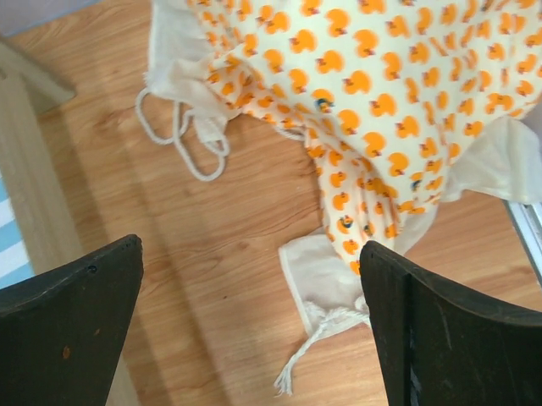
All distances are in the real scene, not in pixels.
### What's the straight distance from pixel (x=463, y=381) over to pixel (x=343, y=209)? Tell me briefly.
The distance from pixel (x=463, y=381) to pixel (x=343, y=209) is 25.9 cm.

### Has pixel (x=343, y=209) got more than 40 cm of space between it and the camera? Yes or no?
No.

### Work out which of pixel (x=463, y=381) and pixel (x=446, y=248) is closer to the camera. Use a full sentence.
From the camera's viewpoint, the closer of pixel (x=463, y=381) and pixel (x=446, y=248) is pixel (x=463, y=381).

### Which is nearer to the camera, would you say: pixel (x=191, y=316) or pixel (x=422, y=145)? Use a full sentence.
Of pixel (x=191, y=316) and pixel (x=422, y=145), the one in front from the camera's view is pixel (x=422, y=145).

